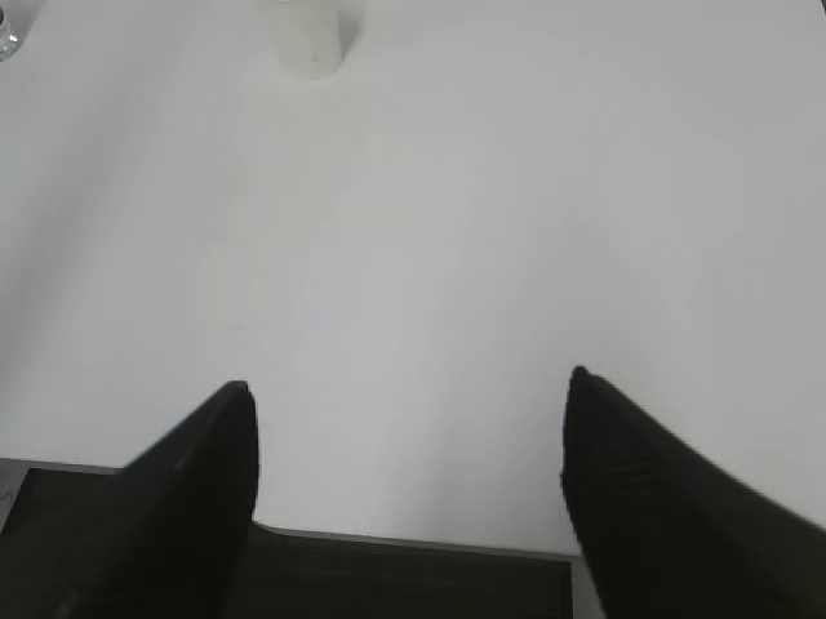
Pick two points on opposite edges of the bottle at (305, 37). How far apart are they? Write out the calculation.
True size ≈ 5.3 cm
Opposite edges: (273, 41), (338, 35)
Size in the image = √((338 - 273)² + (41 - 35)²) = 65 px
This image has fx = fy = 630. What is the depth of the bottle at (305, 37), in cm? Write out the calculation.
Distance from the camera = focal length · true size / size in the image = 630 · 5.3 / 65 = 51.4 cm
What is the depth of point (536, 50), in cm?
54.7
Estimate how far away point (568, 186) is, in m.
0.460
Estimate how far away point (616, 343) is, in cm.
38.8
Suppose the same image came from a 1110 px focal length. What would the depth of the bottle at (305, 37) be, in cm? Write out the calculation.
Distance from the camera = focal length · true size / size in the image = 1110 · 5.3 / 65 = 90.5 cm
